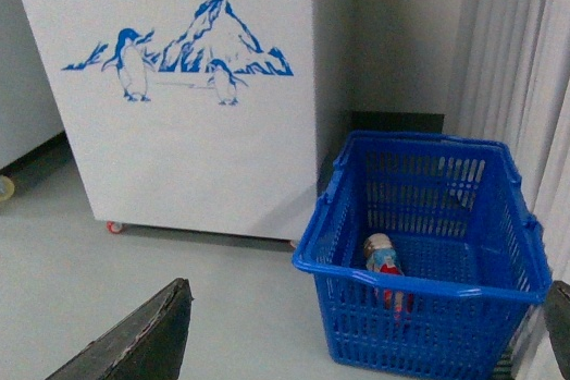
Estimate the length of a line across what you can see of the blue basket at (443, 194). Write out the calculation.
Physical span ≈ 32.7 cm
Edge pixels: (305, 233), (549, 275)
Apparent span = √((549 − 305)² + (275 − 233)²) = 248 px
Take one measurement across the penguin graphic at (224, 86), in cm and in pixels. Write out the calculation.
Physical span ≈ 6.6 cm
Edge pixels: (208, 69), (236, 98)
Apparent span = √((236 − 208)² + (98 − 69)²) = 40 px
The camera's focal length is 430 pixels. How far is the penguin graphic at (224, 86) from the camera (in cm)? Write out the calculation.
Depth = focal length × physical span / apparent span = 430 × 6.6 / 40 = 71.0 cm
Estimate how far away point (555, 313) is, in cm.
9.7
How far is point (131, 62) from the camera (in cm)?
74.5
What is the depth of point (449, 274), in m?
0.873
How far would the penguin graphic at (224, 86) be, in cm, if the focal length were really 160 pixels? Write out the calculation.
Depth = focal length × physical span / apparent span = 160 × 6.6 / 40 = 26.4 cm
